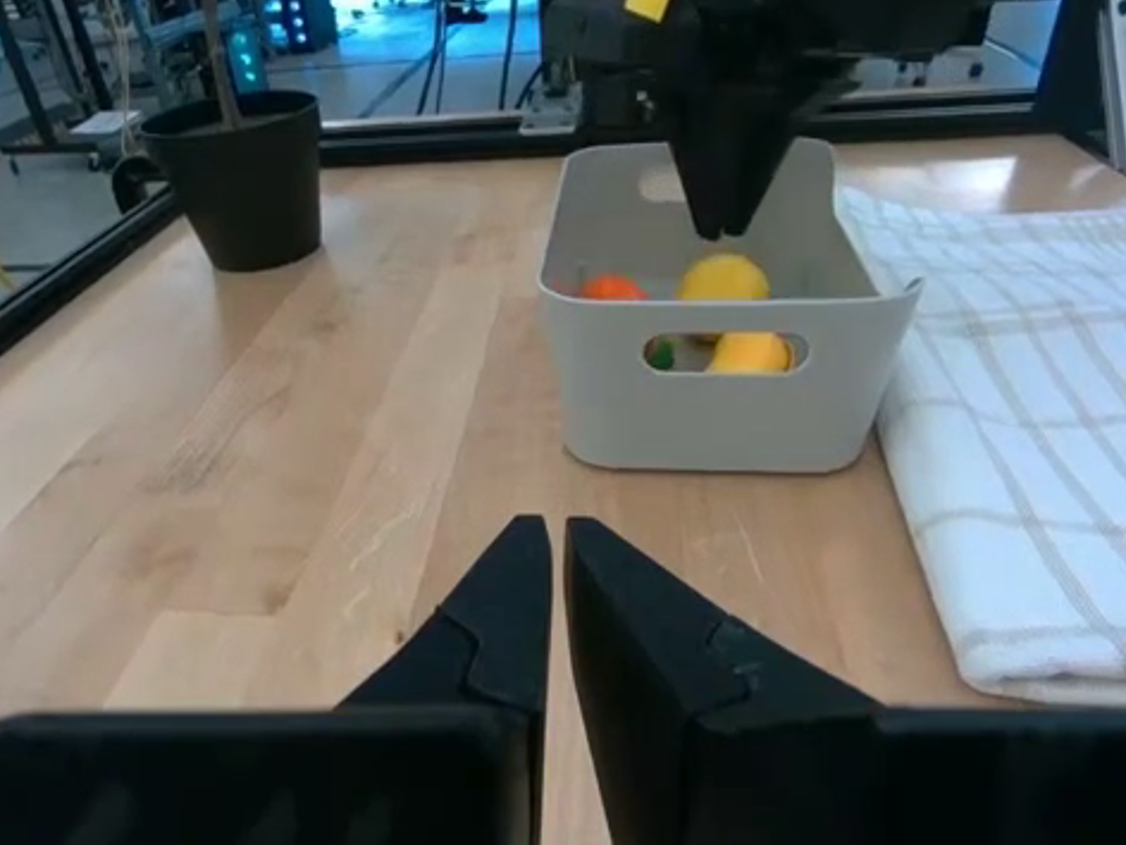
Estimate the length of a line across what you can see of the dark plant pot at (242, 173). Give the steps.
Actual span ≈ 11.7 cm
Edge pixels: (214, 104), (218, 269)
Span in the image = √((218 − 214)² + (269 − 104)²) = 165 px
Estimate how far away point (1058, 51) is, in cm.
61.1
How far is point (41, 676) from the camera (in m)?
0.26
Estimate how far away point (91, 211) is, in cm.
338.1
